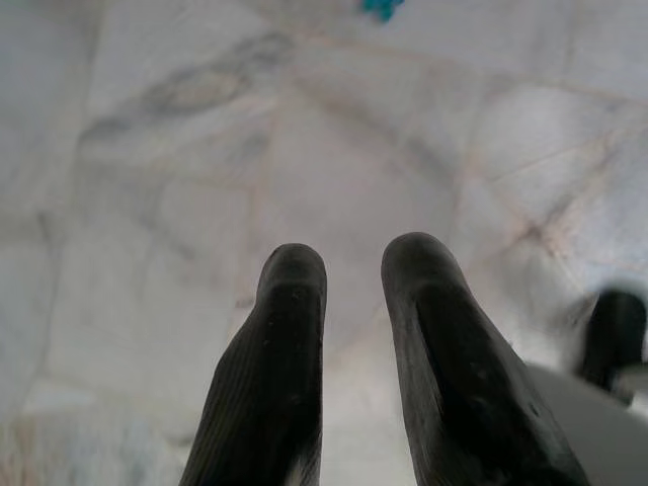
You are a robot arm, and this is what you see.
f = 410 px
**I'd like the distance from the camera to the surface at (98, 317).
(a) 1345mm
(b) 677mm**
b

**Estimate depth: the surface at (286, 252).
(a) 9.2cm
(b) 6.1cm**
a

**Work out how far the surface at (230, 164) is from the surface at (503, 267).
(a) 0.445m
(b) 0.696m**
a

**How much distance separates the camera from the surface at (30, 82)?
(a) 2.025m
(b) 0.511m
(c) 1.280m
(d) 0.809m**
d

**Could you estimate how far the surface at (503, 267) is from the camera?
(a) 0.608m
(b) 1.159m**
a

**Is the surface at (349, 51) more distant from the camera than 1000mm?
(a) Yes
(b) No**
b

